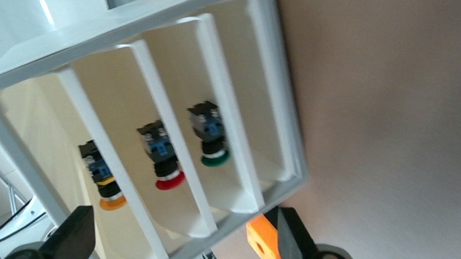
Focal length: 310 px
> Still short of the orange box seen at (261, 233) after the jaws advance 50 centimetres straight ahead?
no
> If I want the jaws centered on the orange box vertically in the wrist view, how far up or down do I go (cm)? Number only. Count down as positive.
17.8
> Relative to the gripper, how far over to the left or right is the orange box (cm)? Number only. Count right as positive.
10.2
